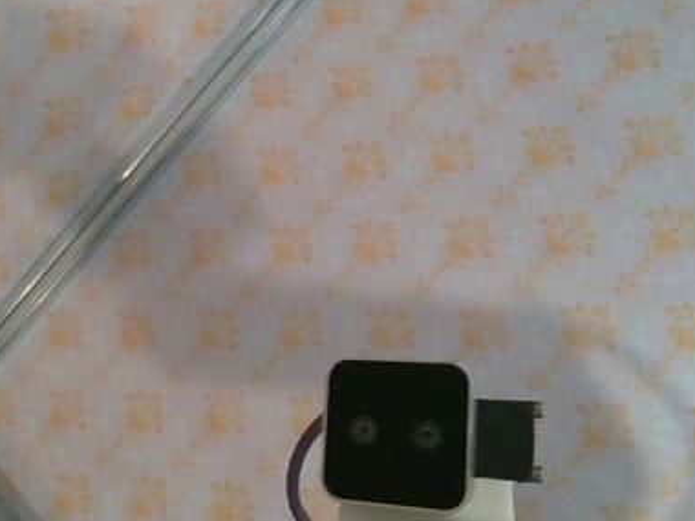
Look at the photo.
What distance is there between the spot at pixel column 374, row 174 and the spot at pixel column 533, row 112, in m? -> 0.174 m
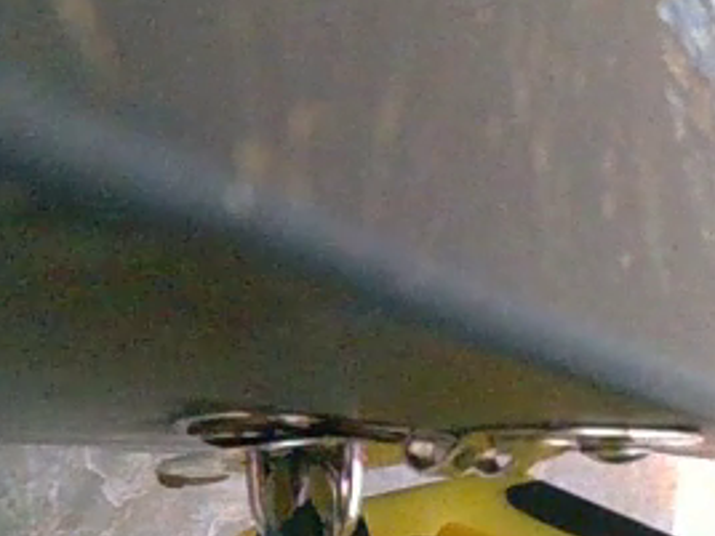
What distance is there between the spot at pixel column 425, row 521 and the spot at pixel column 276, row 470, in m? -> 0.067 m
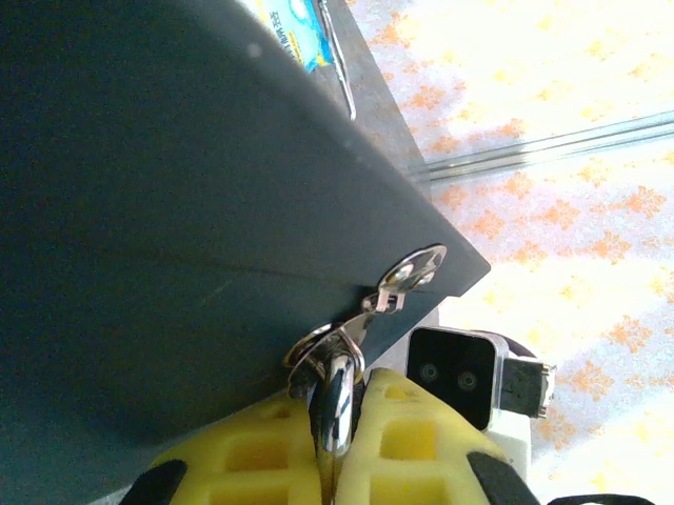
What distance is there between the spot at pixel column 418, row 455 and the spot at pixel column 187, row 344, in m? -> 0.042 m
